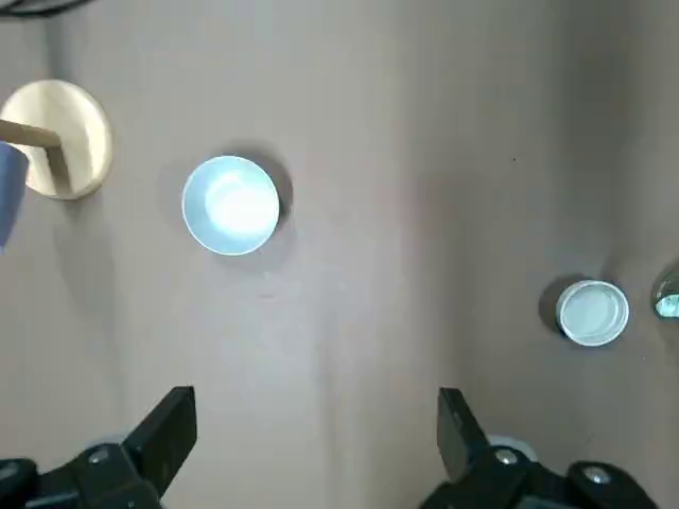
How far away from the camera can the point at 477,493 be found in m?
0.078

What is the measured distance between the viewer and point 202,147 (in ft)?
1.756

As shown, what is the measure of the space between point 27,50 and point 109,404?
49.3cm

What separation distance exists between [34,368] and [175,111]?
0.426 metres

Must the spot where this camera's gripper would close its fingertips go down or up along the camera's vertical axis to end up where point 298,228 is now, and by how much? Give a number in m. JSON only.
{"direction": "up", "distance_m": 0.093}

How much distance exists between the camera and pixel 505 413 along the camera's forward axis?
0.560 meters

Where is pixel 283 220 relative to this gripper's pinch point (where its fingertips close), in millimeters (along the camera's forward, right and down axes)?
(387, -67, -104)

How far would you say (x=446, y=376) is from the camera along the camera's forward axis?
55.8cm

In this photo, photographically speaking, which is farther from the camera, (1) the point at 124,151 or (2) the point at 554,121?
(1) the point at 124,151

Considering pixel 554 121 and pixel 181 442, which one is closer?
pixel 181 442

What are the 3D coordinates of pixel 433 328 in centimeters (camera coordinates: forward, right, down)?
(55.0, 12.3, 9.1)

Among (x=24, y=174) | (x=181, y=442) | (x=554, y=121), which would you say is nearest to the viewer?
(x=181, y=442)

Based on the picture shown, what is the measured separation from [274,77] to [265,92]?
0.83 inches

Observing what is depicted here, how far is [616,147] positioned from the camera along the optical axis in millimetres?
504

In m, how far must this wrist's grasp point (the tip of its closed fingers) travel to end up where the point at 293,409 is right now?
0.455

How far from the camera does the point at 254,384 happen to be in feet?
1.892

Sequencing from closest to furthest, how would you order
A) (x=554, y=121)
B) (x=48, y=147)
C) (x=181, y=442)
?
(x=181, y=442), (x=554, y=121), (x=48, y=147)

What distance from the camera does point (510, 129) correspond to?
509mm

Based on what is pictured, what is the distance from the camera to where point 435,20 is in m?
0.496

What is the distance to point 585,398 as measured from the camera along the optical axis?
55.0 cm

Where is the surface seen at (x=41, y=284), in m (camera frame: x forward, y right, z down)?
(0.576, -0.423, 0.034)

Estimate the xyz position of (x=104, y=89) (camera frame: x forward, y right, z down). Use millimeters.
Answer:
(532, -309, -223)

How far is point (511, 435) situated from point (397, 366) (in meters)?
0.186

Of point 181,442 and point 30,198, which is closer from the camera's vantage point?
point 181,442

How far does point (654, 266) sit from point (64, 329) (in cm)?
80.3

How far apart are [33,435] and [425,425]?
579mm

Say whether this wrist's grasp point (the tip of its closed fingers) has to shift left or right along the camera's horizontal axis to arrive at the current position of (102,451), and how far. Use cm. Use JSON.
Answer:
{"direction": "left", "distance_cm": 4.9}
